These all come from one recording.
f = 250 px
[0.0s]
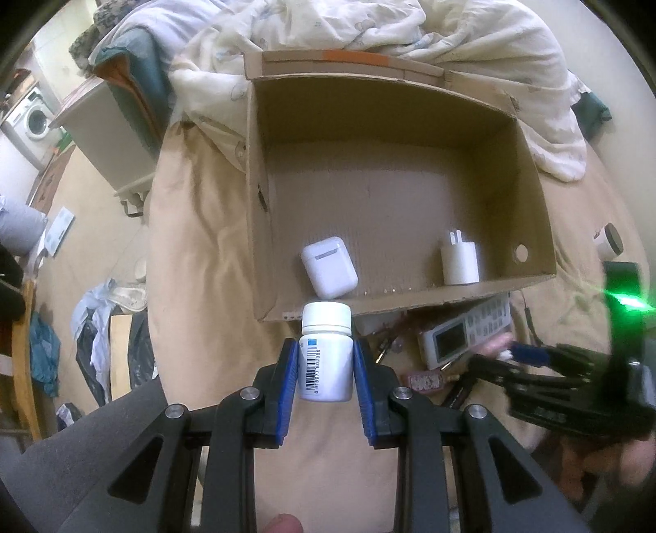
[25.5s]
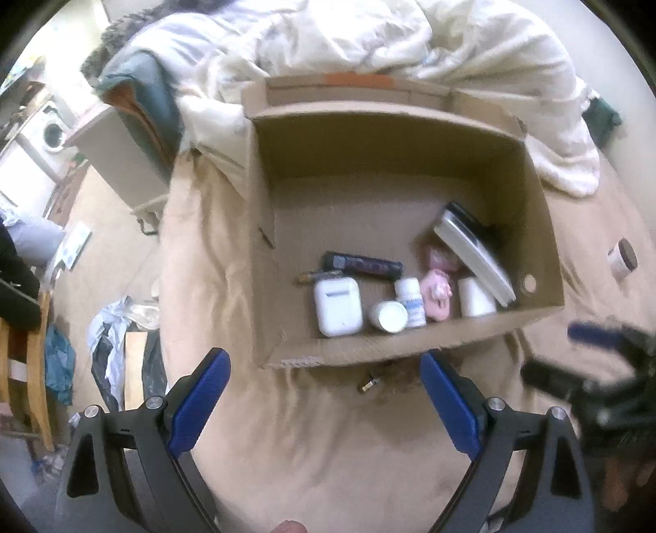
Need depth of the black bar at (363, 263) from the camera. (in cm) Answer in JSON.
{"answer_cm": 24.6}
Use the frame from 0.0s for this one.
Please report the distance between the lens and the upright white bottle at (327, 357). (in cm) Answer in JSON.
{"answer_cm": 10.7}
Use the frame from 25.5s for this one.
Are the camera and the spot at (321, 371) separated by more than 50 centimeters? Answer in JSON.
{"answer": false}
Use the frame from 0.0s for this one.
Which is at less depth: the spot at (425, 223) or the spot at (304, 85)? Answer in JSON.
{"answer": "spot at (304, 85)"}
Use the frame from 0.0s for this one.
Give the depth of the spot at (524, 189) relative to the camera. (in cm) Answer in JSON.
{"answer_cm": 20.3}
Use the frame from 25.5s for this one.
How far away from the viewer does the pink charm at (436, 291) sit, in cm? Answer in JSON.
{"answer_cm": 23.8}
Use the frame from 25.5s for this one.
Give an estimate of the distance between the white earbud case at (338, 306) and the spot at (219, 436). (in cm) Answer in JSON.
{"answer_cm": 18.2}
